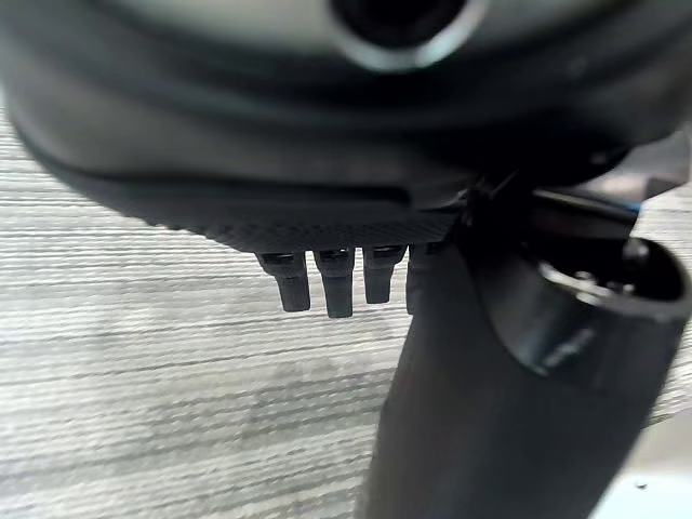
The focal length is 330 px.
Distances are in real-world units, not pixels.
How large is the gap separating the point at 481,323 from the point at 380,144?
38mm

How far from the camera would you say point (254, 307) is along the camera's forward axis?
216mm

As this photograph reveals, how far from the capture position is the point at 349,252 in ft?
0.351

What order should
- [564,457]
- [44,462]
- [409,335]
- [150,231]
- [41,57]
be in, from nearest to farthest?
[41,57] → [564,457] → [409,335] → [44,462] → [150,231]

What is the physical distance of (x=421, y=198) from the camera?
6.3cm

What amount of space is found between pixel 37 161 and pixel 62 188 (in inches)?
8.30

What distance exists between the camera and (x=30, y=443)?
15.8 centimetres

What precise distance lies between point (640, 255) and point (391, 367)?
0.179 m

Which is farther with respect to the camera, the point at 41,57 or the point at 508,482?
the point at 508,482

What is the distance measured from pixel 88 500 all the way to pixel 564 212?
0.230 metres

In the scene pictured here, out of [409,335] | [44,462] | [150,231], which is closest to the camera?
[409,335]

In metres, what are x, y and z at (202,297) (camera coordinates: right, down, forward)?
(-0.102, 0.016, 0.210)

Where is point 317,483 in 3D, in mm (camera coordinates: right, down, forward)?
(-25, 120, 188)

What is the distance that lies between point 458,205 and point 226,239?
0.174ft

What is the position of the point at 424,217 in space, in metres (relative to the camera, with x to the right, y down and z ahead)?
(0.014, -0.012, 0.071)

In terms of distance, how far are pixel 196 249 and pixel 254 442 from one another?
0.127 meters

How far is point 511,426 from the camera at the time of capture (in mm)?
62

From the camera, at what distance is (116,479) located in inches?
6.45

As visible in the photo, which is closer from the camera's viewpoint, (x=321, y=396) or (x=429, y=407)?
(x=429, y=407)

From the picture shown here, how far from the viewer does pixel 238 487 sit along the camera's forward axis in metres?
0.177

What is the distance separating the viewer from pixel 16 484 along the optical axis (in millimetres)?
150

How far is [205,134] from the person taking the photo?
0.049m

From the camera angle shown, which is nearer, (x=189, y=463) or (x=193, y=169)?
(x=193, y=169)
